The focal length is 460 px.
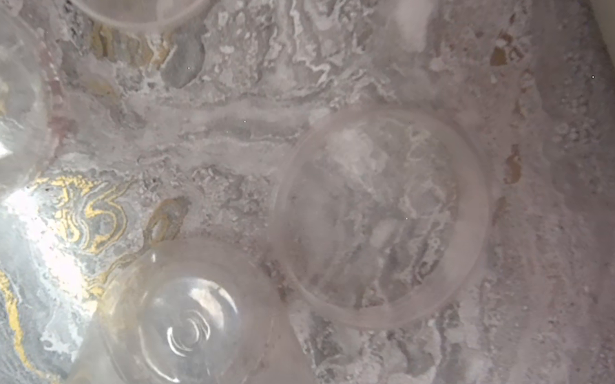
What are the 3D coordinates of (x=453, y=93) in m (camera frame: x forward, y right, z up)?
(0.163, 0.042, 0.028)

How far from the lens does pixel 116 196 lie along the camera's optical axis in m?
0.14

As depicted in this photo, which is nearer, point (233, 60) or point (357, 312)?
point (233, 60)

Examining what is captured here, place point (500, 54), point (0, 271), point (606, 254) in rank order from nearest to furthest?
1. point (0, 271)
2. point (500, 54)
3. point (606, 254)

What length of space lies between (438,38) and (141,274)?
0.12m

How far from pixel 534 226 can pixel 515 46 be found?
0.06 metres

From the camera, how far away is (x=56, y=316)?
0.460 feet

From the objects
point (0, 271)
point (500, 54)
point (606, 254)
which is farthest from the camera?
point (606, 254)

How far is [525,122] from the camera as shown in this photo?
0.559 ft

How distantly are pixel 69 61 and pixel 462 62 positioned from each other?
120 mm

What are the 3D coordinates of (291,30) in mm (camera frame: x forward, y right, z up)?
(146, -6, 45)

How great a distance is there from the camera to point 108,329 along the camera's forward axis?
0.455 ft

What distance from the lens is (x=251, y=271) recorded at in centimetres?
15.4

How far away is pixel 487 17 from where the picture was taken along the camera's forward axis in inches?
6.34

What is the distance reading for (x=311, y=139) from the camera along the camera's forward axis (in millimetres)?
153

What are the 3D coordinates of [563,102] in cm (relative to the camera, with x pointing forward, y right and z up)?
(17.3, 7.6, 2.5)

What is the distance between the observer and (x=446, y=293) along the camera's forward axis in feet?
0.57

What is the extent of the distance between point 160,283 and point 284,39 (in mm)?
80

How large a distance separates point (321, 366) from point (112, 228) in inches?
3.42

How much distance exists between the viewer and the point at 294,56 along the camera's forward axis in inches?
5.79

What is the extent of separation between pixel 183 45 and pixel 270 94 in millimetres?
30

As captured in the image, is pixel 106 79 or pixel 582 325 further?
pixel 582 325

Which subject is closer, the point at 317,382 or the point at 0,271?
the point at 0,271
